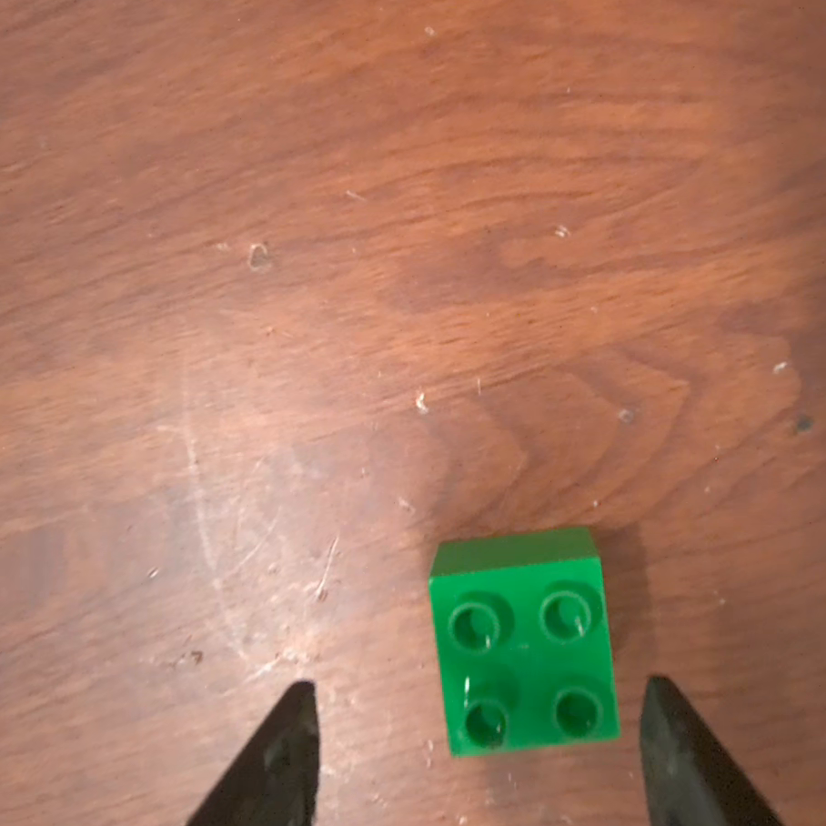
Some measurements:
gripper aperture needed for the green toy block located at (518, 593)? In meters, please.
0.032
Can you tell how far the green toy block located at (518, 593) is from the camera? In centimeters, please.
11.4
